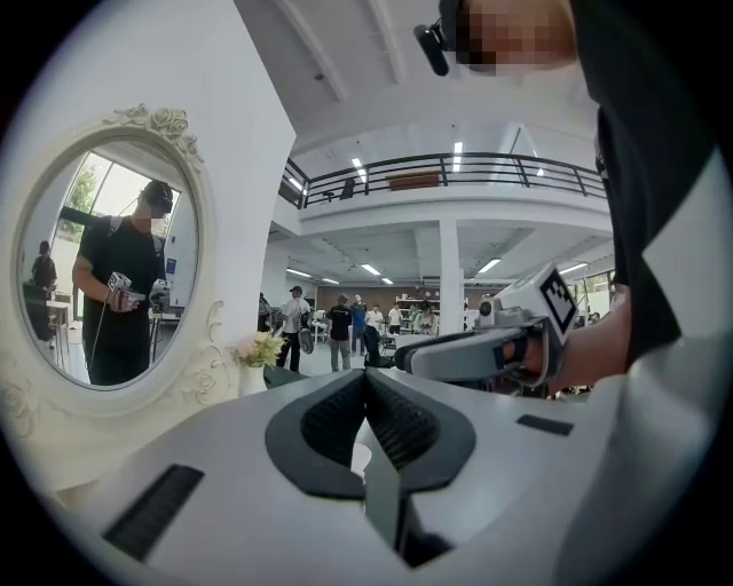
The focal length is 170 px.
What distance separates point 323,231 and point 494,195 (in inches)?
104.20

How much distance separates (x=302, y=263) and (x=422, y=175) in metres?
3.42

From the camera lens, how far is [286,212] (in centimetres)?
258.9

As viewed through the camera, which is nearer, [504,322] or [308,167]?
[504,322]

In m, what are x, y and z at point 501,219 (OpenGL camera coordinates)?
(1.836, 0.966, -1.891)

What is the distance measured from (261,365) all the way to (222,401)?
0.17 metres

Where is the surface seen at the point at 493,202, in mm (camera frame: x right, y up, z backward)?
(1783, 1238, -1938)

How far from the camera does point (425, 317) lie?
3.18 meters

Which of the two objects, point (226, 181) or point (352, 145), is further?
point (352, 145)

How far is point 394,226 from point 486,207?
52.67 inches

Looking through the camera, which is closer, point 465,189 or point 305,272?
point 465,189

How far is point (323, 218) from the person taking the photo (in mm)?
2754

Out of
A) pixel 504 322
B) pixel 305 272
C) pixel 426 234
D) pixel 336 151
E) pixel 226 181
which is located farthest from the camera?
pixel 305 272

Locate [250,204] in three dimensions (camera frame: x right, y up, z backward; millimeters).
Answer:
(-401, 299, -498)

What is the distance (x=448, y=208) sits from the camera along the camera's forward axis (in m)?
2.12

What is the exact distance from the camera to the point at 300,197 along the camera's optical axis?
3.05 meters

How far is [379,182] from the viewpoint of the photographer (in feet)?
9.09

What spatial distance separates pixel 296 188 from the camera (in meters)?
3.07

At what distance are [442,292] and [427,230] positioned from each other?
1.14 m

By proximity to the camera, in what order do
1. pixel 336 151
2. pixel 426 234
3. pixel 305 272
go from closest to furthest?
pixel 426 234
pixel 336 151
pixel 305 272

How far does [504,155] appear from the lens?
6.870 ft

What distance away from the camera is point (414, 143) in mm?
2780

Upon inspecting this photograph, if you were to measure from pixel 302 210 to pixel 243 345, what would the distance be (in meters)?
3.02
